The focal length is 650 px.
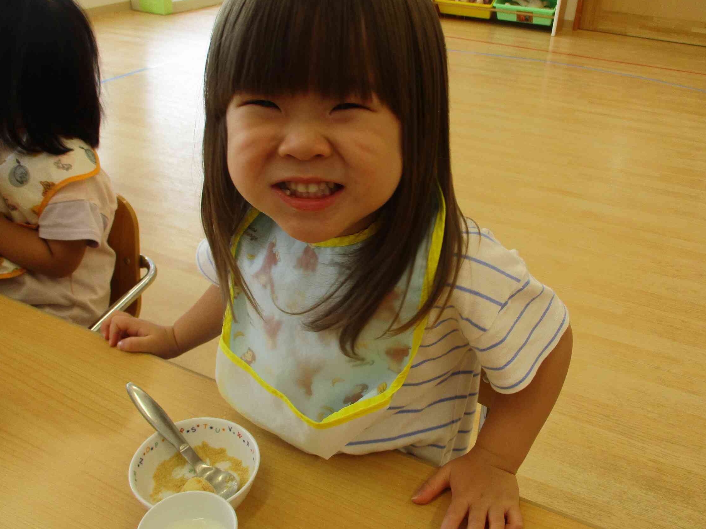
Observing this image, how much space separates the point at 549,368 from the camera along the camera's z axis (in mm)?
648

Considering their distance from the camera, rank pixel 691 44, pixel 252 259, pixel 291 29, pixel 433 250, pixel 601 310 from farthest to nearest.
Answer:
pixel 691 44 → pixel 601 310 → pixel 252 259 → pixel 433 250 → pixel 291 29

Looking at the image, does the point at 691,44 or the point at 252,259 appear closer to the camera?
the point at 252,259

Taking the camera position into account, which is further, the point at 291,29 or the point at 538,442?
the point at 538,442

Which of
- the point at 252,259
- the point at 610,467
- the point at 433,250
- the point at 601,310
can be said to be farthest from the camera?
the point at 601,310

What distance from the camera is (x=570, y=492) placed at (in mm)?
1352

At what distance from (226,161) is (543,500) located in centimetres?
104

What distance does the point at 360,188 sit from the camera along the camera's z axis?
0.53 m

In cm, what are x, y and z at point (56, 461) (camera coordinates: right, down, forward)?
(-26, 17, 57)

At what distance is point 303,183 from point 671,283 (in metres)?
1.84

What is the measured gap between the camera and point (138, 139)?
2.99m

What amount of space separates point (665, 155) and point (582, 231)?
1.00 meters

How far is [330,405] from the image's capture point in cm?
67

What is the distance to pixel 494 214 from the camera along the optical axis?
241 centimetres

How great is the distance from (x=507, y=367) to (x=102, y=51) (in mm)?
4201

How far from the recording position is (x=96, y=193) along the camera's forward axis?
1.08 metres

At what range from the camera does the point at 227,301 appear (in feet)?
2.41

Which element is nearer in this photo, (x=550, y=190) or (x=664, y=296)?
(x=664, y=296)

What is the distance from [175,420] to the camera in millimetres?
621

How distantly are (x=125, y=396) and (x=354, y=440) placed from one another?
23cm

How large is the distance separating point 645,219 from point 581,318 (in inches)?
31.0

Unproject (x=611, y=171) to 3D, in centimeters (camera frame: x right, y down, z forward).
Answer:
(113, -41, 283)

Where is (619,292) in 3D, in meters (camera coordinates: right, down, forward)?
(0.82, 0.09, 1.99)
